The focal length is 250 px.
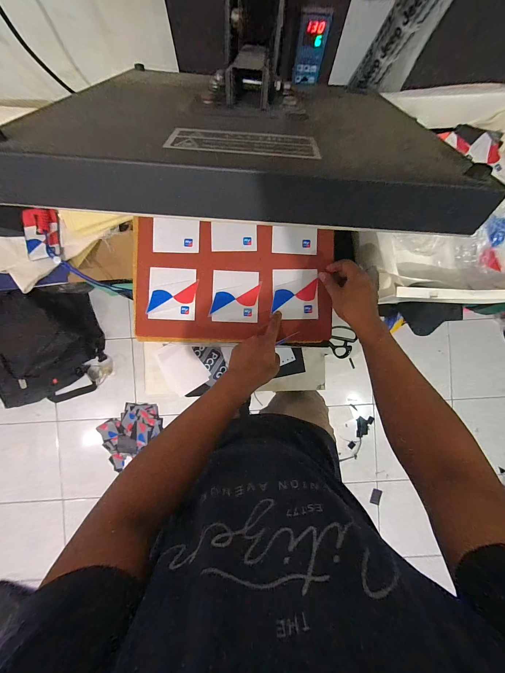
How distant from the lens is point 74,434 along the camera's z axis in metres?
1.263

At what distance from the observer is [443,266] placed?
59.0 cm

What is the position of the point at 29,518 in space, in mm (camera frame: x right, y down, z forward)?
(-1200, 982, 1339)

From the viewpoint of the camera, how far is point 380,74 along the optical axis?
1.578 ft

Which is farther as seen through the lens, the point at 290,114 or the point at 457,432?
the point at 457,432

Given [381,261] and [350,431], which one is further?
[350,431]

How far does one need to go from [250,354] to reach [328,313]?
0.194 m

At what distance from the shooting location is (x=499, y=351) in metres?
1.263

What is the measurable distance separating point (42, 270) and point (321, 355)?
71.1cm

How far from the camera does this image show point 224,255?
492 mm

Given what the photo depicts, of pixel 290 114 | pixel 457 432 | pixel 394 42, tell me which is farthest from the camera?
pixel 394 42

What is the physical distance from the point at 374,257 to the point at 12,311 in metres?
1.467

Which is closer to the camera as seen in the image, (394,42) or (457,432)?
(457,432)

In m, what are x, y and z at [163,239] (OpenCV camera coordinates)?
(-0.175, -0.191, 0.487)

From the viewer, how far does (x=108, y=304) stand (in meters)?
1.220

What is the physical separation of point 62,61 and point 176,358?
646 mm

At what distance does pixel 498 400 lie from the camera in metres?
1.315

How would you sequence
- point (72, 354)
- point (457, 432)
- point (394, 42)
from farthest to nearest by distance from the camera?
point (72, 354)
point (394, 42)
point (457, 432)

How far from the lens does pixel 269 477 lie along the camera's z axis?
30.7cm

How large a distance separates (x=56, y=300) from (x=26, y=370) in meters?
0.344

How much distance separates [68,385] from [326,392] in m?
1.322

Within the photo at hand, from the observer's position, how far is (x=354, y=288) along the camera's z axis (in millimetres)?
420

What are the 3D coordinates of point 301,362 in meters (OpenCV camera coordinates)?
(0.127, 0.066, 0.636)
